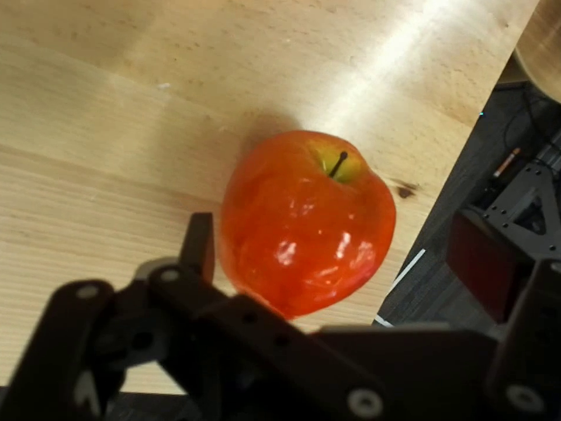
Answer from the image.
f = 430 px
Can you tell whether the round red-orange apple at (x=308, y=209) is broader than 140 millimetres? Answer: no
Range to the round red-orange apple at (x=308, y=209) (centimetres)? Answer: around 16.2 centimetres
